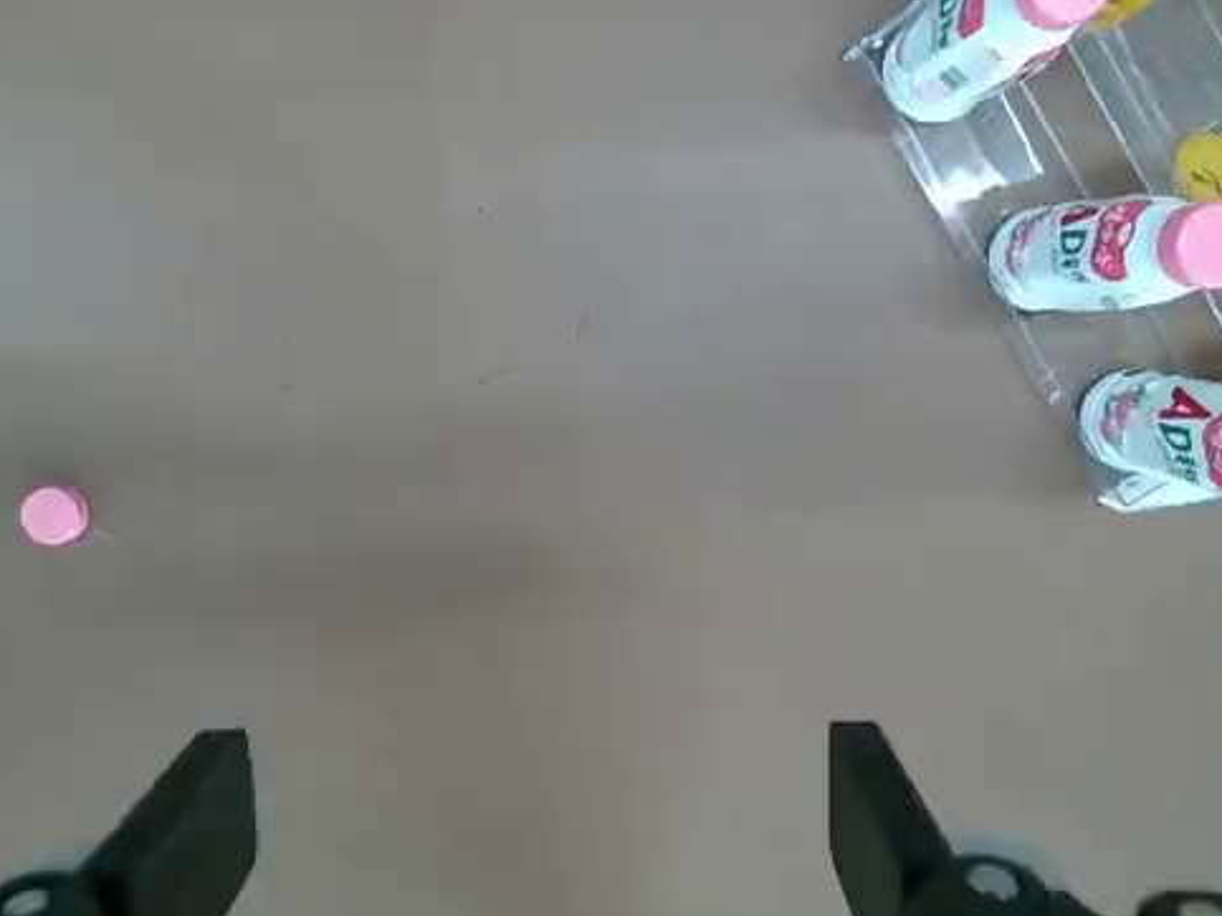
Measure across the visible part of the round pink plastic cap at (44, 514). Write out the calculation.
Real size ≈ 4.5 cm
Edge pixels: (21, 514), (87, 514)
Size in pixels = 87 - 21 = 66 px
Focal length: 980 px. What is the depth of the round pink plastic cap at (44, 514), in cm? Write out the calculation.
Distance from the camera = focal length × real size / size in pixels = 980 × 4.5 / 66 = 66.8 cm
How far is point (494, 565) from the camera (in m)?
0.664
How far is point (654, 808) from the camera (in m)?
0.681
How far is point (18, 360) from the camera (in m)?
0.649
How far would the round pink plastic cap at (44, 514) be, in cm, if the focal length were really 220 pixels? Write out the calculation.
Distance from the camera = focal length × real size / size in pixels = 220 × 4.5 / 66 = 15.0 cm
